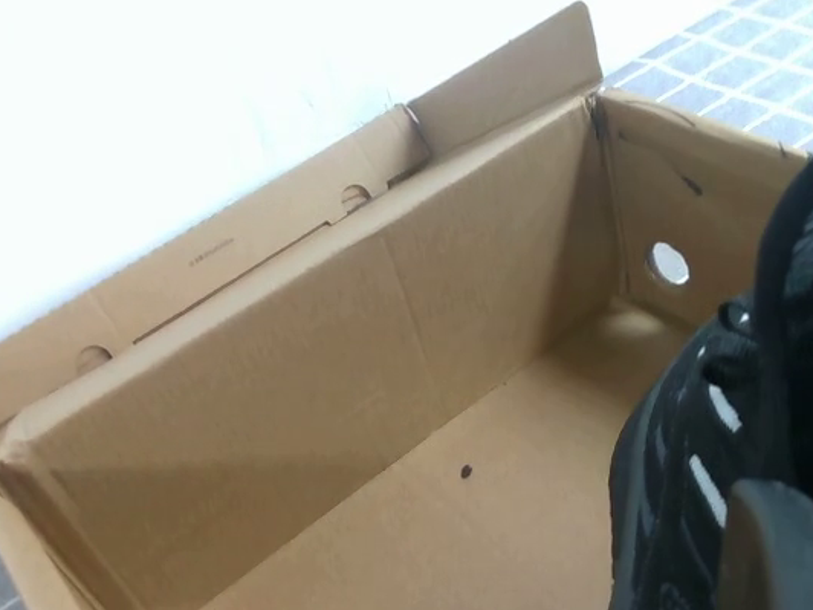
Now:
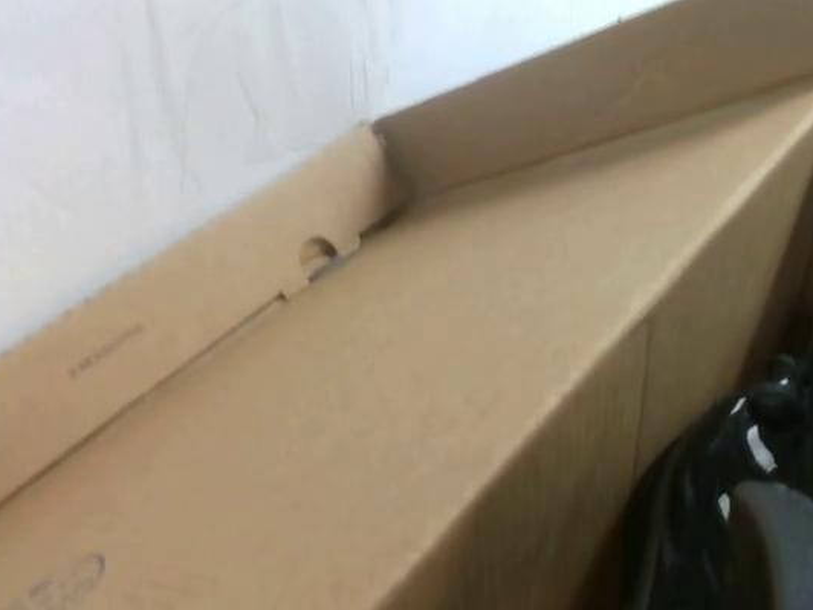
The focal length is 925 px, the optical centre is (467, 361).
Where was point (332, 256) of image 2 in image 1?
[367, 197]
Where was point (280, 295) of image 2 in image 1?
[326, 222]
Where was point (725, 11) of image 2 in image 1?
[552, 37]
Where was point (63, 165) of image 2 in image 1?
[185, 145]
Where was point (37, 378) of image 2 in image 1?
[171, 265]
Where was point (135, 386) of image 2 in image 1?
[228, 273]
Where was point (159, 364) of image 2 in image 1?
[244, 261]
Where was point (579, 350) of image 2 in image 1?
[341, 249]
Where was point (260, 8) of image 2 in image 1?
[307, 41]
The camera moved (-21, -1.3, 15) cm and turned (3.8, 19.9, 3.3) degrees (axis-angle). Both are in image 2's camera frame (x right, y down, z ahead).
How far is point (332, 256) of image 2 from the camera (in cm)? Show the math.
Same point in image 1: (367, 197)
Lens distortion: small
Without the rotation = (367, 197) rotated by (-3.8, -19.9, -3.3) degrees = (8, 263)
Disparity in x = 8 - 332 = -324 px
Pixels from centre = 8 - 467 = -459 px
Depth = (focal length * move right - pixels from centre * move ahead) / disparity = (925 * (-21) - (-459) * 15) / (-324) = (-19425 - (-6885)) / (-324) = -12540 / (-324) = 38.7 cm
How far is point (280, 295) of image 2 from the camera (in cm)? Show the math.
Same point in image 1: (326, 222)
Lens distortion: small
Without the rotation = (326, 222) rotated by (-3.8, -19.9, -3.3) degrees = (-41, 291)
Disparity in x = -41 - 280 = -321 px
Pixels from centre = -41 - 467 = -508 px
Depth = (focal length * move right - pixels from centre * move ahead) / disparity = (925 * (-21) - (-508) * 15) / (-321) = (-19425 - (-7620)) / (-321) = -11805 / (-321) = 36.8 cm
